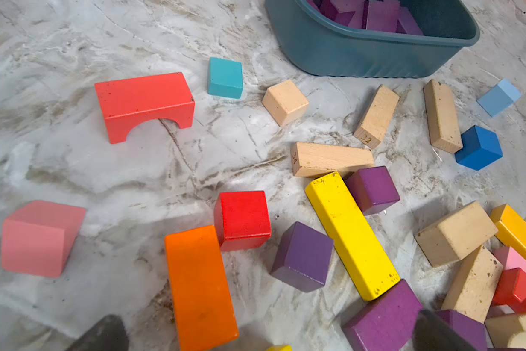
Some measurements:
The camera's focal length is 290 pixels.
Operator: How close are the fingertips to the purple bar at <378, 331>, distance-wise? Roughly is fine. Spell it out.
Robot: thirteen centimetres
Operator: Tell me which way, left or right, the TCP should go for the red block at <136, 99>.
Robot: left
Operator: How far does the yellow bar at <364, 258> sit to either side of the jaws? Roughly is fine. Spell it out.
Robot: right by seven centimetres
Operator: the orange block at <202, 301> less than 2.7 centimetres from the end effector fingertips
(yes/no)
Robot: no
